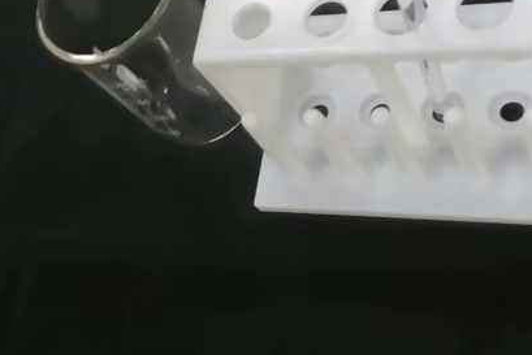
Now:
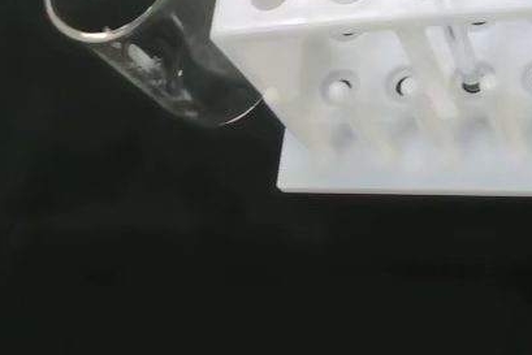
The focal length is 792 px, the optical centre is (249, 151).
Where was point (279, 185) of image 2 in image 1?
[256, 204]
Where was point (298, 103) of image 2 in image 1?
[276, 127]
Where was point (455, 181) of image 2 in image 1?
[423, 206]
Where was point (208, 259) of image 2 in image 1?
[186, 273]
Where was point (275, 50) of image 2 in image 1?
[254, 76]
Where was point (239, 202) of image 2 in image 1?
[218, 219]
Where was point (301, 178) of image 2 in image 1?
[277, 198]
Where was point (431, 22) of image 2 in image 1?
[400, 58]
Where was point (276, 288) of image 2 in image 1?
[250, 303]
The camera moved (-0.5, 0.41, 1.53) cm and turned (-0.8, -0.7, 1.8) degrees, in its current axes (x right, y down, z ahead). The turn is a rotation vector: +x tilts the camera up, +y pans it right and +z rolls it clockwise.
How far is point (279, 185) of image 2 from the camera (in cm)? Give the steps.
In image 1: (256, 204)
Lens distortion: small
With the camera's turn undone = (256, 204) rotated by (0.8, 0.7, -1.8) degrees = (267, 193)
Disparity in x = 267 − 279 = -12 px
Pixels from centre = 267 − 249 = 18 px
Depth = (focal length × move right − pixels from centre × move ahead) / disparity = (792 × (-0.5) − 18 × 1.53) / (-12) = (-396 − 27.54) / (-12) = -423.54 / (-12) = 35.3 cm
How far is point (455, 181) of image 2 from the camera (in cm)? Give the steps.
In image 1: (423, 206)
Lens distortion: small
With the camera's turn undone = (423, 206) rotated by (0.8, 0.7, -1.8) degrees = (434, 189)
Disparity in x = 434 − 455 = -21 px
Pixels from centre = 434 − 249 = 185 px
Depth = (focal length × move right − pixels from centre × move ahead) / disparity = (792 × (-0.5) − 185 × 1.53) / (-21) = (-396 − 283.05) / (-21) = -679.05 / (-21) = 32.3 cm
